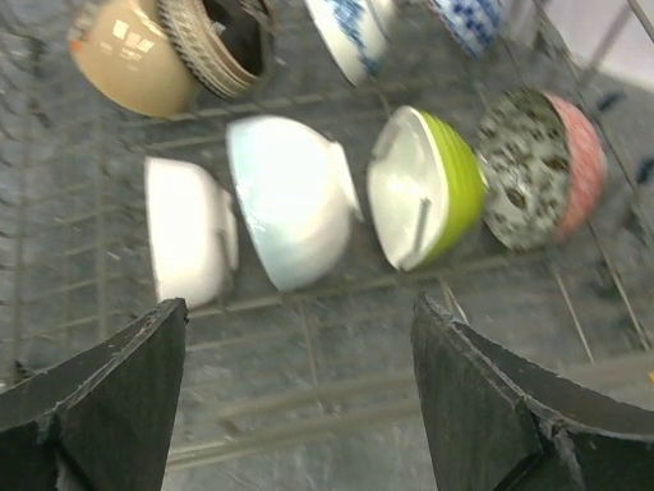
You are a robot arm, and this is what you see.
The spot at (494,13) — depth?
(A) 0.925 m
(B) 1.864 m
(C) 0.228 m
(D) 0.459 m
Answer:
(D) 0.459 m
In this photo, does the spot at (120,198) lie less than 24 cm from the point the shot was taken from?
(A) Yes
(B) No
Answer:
(B) No
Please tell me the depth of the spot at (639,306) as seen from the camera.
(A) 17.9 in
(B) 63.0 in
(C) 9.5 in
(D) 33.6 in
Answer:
(A) 17.9 in
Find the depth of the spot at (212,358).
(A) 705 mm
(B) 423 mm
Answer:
(B) 423 mm
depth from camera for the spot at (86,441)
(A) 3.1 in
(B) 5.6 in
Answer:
(A) 3.1 in
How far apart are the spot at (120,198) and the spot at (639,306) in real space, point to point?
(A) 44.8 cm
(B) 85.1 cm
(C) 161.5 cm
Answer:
(A) 44.8 cm
